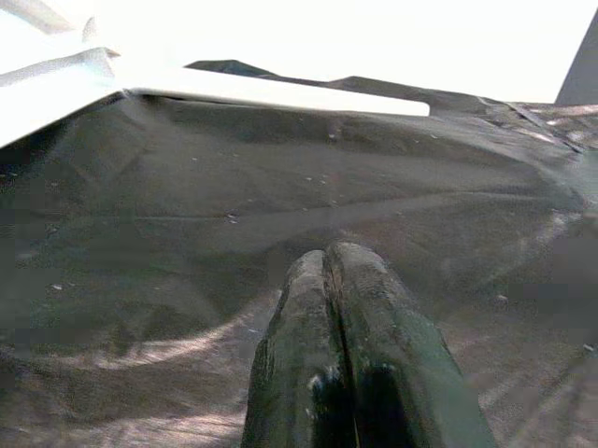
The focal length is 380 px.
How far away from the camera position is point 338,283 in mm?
69

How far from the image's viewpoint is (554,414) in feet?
0.51

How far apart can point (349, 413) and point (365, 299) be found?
0.02 meters

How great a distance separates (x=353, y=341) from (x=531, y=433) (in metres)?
0.14

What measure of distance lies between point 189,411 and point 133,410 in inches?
0.79

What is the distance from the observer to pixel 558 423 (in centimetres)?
15.4

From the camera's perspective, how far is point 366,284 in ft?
0.22

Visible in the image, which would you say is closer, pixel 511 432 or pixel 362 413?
pixel 362 413

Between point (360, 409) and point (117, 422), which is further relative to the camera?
point (117, 422)

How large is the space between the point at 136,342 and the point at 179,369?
0.072ft

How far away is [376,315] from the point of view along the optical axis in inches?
2.47

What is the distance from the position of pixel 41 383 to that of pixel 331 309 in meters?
0.14

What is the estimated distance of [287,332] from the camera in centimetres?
6.3

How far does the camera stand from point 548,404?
0.519ft

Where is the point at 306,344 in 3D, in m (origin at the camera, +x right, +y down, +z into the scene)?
(0.001, 0.020, 0.060)

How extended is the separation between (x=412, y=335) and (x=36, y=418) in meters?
0.15

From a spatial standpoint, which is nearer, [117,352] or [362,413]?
[362,413]

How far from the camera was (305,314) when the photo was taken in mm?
66

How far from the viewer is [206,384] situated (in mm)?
150

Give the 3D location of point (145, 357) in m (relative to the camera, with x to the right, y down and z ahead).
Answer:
(-0.063, 0.057, 0.153)

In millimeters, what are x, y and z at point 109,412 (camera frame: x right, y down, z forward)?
(-70, 70, 137)
